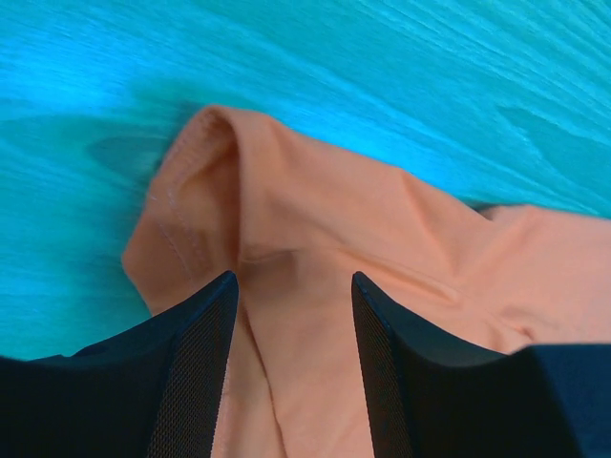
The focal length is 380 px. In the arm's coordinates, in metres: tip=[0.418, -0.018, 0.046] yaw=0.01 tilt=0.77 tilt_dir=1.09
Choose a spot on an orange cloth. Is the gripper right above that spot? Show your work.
Orange cloth: pixel (265, 202)
Where the gripper would land: (274, 266)
Error right in the image ≈ -0.004 m
Error up in the image ≈ 0.029 m
Image right, in the arm's axes = (cos(yaw), sin(yaw)) = (cos(0.01), sin(0.01)) = (1.000, 0.010)
Image up, in the arm's axes = (-sin(yaw), cos(yaw)) = (-0.010, 1.000)
Move = error right × image right + error up × image up = -0.004 × (1.000, 0.010) + 0.029 × (-0.010, 1.000) = (-0.004, 0.029) m
New position = tip + move = (0.418, -0.018) + (-0.004, 0.029) = (0.414, 0.011) m
Length of the move = √((-0.004)² + 0.029²) = 0.029 m
Lined up (within 0.02 m)? 0.029 ≥ 0.02, so no
